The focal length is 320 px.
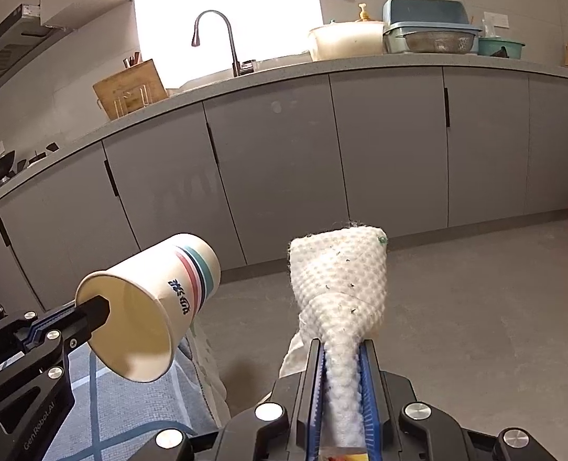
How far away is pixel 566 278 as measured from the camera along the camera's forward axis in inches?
33.47

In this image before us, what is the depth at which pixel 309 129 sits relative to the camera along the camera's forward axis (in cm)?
106.1

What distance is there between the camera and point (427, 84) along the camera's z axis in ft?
3.187

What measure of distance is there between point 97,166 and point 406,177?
117.9cm

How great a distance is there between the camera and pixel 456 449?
5.2 centimetres

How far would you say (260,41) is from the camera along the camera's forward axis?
1412 millimetres

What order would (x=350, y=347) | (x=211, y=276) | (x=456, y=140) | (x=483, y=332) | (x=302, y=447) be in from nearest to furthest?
(x=302, y=447), (x=350, y=347), (x=211, y=276), (x=483, y=332), (x=456, y=140)

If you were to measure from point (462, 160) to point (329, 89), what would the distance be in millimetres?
567

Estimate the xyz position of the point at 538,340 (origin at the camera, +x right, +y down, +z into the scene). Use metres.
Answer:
(0.728, 0.304, 0.682)

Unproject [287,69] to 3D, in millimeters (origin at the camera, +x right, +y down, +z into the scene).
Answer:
(-5, -526, 966)

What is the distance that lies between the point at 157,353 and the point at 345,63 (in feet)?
3.383

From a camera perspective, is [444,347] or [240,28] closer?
[444,347]

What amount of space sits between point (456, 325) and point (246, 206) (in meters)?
0.822

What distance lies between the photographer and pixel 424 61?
0.926m

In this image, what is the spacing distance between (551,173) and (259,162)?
4.130ft

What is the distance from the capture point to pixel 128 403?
0.256 m

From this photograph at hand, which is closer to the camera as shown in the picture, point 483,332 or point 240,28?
point 483,332

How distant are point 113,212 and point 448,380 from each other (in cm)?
130.4

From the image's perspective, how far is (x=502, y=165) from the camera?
107.8 cm

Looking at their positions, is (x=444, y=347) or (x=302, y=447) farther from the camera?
(x=444, y=347)

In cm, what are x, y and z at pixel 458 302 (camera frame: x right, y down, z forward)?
(56.5, 22.6, 92.9)

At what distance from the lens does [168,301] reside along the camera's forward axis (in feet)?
0.485

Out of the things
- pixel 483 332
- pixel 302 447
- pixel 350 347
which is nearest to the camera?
pixel 302 447
